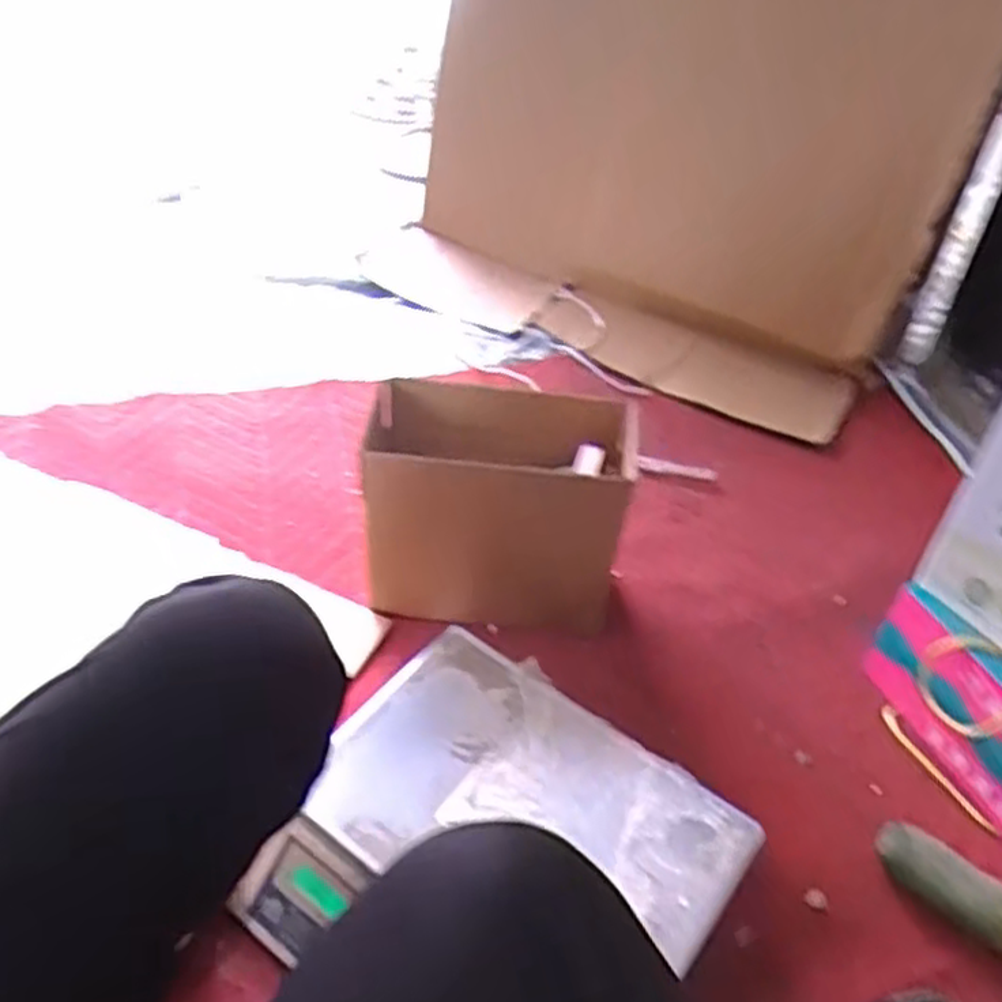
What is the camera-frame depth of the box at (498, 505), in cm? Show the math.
Edges: (360, 477), (637, 477)
Physical size parallel to the image plane ≈ 30.0 cm
Size in pixels = 637 − 360 = 277 px
Focal length ≈ 900 px
Depth = focal length × physical size ÷ size in pixels = 900 × 30.0 ÷ 277 = 97.5 cm
